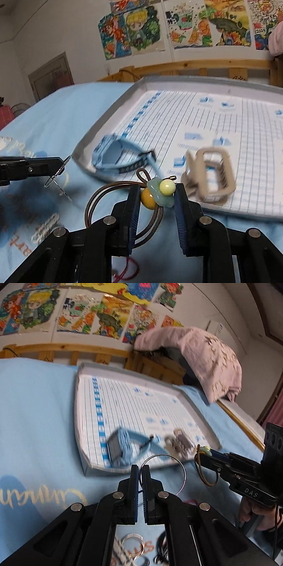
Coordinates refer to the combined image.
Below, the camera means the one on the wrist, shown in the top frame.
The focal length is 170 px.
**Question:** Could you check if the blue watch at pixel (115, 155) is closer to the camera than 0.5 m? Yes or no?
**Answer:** yes

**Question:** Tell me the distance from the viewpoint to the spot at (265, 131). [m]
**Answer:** about 0.199 m

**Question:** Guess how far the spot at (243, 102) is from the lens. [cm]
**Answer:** about 26.1 cm

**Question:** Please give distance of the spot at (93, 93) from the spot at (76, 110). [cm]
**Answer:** about 6.5 cm

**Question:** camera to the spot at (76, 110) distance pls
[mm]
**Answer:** about 343 mm

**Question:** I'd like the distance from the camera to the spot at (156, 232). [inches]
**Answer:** about 5.7 in

